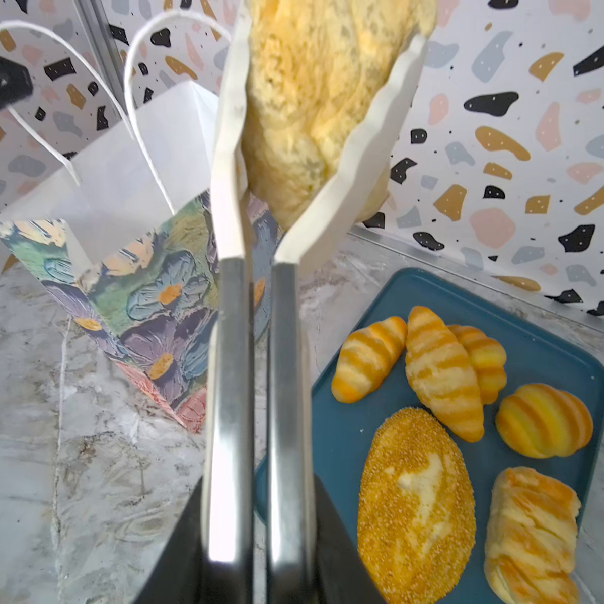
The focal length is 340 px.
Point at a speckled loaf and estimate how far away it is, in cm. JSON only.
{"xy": [417, 502], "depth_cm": 29.5}
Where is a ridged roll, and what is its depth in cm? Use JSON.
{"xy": [541, 421], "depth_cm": 34.0}
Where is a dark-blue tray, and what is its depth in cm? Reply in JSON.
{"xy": [557, 355], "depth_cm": 42.3}
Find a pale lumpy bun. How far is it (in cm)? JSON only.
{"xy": [311, 94], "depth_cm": 10.8}
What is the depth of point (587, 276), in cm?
45.1
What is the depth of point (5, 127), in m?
0.560
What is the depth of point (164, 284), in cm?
23.8
